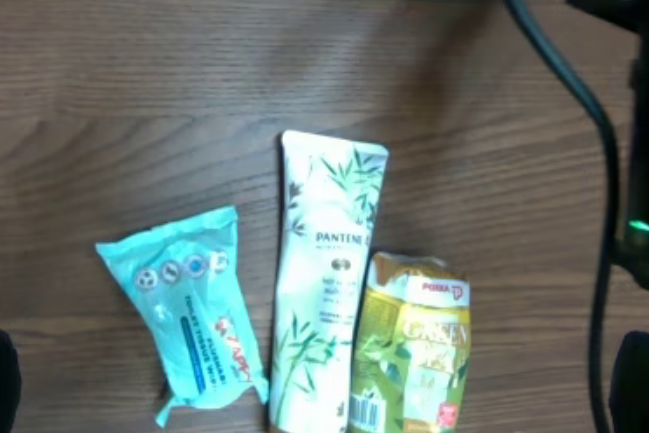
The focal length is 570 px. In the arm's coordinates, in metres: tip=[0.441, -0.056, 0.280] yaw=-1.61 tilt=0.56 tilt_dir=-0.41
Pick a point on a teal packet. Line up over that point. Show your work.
Teal packet: pixel (173, 264)
Going straight down, the gripper lands at: (207, 240)
Error right in the image ≈ -0.020 m
Error up in the image ≈ -0.014 m
Image right, in the arm's axes = (cos(yaw), sin(yaw)) = (cos(-1.61), sin(-1.61)) = (-0.039, -0.999)
Image up, in the arm's axes = (-sin(yaw), cos(yaw)) = (0.999, -0.039)
Move = error right × image right + error up × image up = -0.020 × (-0.039, -0.999) + (-0.014) × (0.999, -0.039) = (-0.013, 0.021) m
Target = tip + move = (0.441, -0.056) + (-0.013, 0.021) = (0.428, -0.035) m
Distance to move = √((-0.013)² + 0.021²) = 0.025 m
Lined up to begin with (within 0.02 m)? 0.025 ≥ 0.02, so no
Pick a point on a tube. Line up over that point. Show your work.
Tube: pixel (332, 166)
Going straight down, the gripper lands at: (207, 240)
Error right in the image ≈ 0.079 m
Error up in the image ≈ 0.048 m
Image right, in the arm's axes = (cos(yaw), sin(yaw)) = (cos(-1.61), sin(-1.61)) = (-0.039, -0.999)
Image up, in the arm's axes = (-sin(yaw), cos(yaw)) = (0.999, -0.039)
Move = error right × image right + error up × image up = 0.079 × (-0.039, -0.999) + 0.048 × (0.999, -0.039) = (0.045, -0.081) m
Target = tip + move = (0.441, -0.056) + (0.045, -0.081) = (0.486, -0.137) m
Distance to move = √(0.045² + (-0.081)²) = 0.093 m
Lined up to begin with (within 0.02 m)? 0.093 ≥ 0.02, so no
